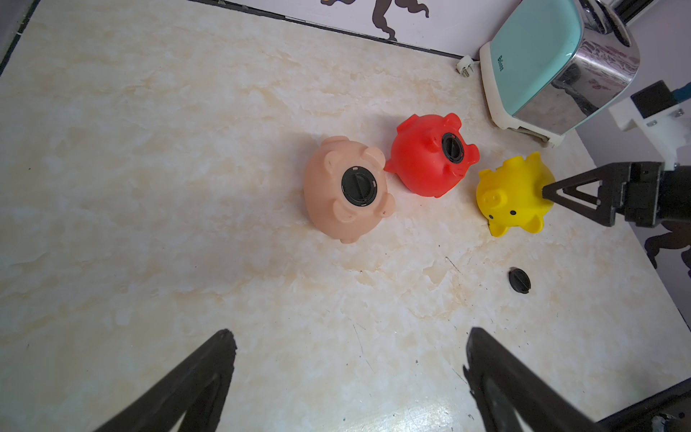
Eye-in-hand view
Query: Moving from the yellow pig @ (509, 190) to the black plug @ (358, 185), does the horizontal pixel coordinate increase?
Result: no
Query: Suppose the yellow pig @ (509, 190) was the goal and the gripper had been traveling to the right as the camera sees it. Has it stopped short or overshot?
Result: stopped short
